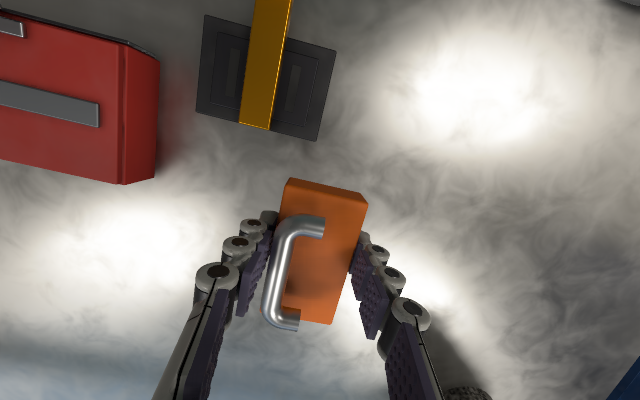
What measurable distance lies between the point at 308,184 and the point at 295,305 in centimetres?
8.0

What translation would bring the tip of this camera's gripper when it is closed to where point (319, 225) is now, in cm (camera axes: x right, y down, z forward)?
(0.4, -1.7, -3.2)

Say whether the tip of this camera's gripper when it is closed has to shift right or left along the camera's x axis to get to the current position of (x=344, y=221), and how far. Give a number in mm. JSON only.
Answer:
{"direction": "right", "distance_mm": 19}

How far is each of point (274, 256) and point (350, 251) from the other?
0.157ft

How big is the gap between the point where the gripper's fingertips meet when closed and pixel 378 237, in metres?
0.204

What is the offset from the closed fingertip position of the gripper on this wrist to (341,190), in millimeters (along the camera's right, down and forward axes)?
(18, -36, 1)

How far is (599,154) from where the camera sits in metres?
0.301

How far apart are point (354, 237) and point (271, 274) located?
52 mm

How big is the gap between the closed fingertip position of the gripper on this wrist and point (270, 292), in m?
0.037

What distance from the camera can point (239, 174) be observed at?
0.995 ft

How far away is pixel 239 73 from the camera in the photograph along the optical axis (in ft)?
0.750

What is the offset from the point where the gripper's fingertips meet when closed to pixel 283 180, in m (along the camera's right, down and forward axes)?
(-0.044, -0.056, 0.159)

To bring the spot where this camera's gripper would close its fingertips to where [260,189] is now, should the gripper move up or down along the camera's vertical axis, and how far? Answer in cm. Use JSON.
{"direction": "up", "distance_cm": 4.4}

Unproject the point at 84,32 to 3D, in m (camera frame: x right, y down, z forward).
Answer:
(-0.222, -0.158, 0.218)

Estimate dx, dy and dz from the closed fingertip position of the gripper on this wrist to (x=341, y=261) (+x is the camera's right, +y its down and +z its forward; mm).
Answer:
(18, 8, -3)

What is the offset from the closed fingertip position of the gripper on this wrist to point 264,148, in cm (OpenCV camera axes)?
(-6.6, -9.6, 14.8)

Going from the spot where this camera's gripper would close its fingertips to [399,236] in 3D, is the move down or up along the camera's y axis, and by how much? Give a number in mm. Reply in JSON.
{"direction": "down", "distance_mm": 22}

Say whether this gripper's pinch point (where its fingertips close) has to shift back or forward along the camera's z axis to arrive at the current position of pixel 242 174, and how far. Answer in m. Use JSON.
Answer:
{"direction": "forward", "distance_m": 0.157}

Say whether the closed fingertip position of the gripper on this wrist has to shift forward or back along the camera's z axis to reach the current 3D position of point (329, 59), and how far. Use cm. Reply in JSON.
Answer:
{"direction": "forward", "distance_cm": 8.2}

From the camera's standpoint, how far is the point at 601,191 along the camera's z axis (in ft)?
1.031
